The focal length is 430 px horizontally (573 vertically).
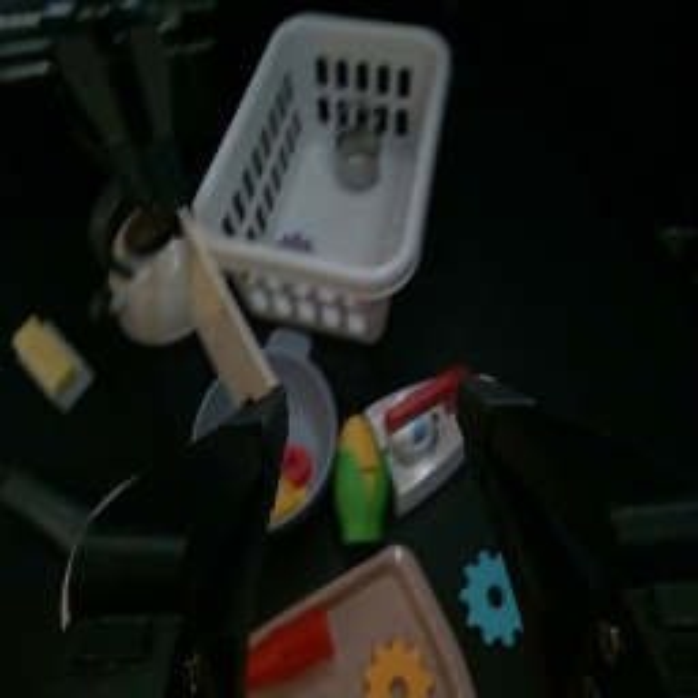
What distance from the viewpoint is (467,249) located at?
1.558 feet

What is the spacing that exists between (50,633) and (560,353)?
468mm

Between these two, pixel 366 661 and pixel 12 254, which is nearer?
pixel 366 661

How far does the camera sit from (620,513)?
7.2cm

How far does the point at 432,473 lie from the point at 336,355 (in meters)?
0.13

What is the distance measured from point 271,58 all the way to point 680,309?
46.3 centimetres

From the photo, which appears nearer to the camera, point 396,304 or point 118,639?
point 118,639

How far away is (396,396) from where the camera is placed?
1.207ft

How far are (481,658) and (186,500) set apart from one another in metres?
0.30

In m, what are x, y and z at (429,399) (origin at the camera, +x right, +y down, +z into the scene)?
(0.060, 0.030, 0.330)

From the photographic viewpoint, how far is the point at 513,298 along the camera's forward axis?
1.454ft

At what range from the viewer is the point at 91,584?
0.229 ft

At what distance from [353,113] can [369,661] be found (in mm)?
424

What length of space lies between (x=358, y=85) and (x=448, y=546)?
0.39 meters

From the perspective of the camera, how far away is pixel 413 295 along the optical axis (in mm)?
450

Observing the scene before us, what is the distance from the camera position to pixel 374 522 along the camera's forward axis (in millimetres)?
330

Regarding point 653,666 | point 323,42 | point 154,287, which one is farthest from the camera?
point 323,42

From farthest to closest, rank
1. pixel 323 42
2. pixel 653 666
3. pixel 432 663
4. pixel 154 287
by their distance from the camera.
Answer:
pixel 323 42 → pixel 154 287 → pixel 432 663 → pixel 653 666

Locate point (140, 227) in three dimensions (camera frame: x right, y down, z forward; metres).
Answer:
(-0.207, -0.088, 0.419)

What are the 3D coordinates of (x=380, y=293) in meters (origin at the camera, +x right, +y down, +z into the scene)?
(0.023, -0.031, 0.333)

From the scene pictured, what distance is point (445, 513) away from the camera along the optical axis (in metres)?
0.35

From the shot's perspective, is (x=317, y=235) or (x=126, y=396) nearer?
(x=126, y=396)

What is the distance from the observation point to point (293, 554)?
1.129 feet
